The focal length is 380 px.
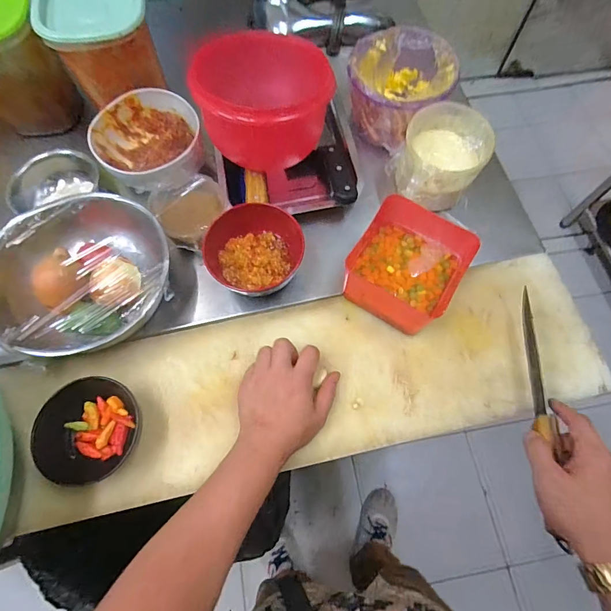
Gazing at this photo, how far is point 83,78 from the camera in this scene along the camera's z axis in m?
0.537

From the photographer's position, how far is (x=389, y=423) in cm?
46.1

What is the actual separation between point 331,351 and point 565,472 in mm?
271

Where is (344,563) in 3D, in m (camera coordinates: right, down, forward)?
(0.121, 0.790, 1.173)

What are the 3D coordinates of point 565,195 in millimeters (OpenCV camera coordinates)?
(1058, -446, 1557)

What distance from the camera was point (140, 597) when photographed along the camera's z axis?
297 millimetres

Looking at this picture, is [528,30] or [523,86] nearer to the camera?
[528,30]

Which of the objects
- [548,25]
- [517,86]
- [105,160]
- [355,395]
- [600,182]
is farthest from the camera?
[517,86]

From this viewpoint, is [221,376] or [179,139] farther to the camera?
[179,139]

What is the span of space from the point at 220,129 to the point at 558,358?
1.735 ft

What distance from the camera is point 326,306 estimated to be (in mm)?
523

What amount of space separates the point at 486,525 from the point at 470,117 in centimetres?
123.8

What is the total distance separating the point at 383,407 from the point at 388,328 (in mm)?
103

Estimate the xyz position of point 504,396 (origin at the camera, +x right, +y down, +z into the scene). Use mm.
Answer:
(244, 111, 469)

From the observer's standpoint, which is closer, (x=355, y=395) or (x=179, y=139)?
(x=355, y=395)

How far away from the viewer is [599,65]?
180.4 centimetres

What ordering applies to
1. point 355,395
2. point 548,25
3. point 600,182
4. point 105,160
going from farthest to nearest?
point 548,25
point 600,182
point 105,160
point 355,395

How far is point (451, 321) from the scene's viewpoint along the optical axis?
51.8cm

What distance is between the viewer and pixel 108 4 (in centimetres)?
50.4

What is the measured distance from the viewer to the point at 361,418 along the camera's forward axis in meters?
0.463

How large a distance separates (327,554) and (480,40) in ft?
6.975

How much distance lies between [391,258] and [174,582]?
0.410 metres

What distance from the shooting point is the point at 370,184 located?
0.591m
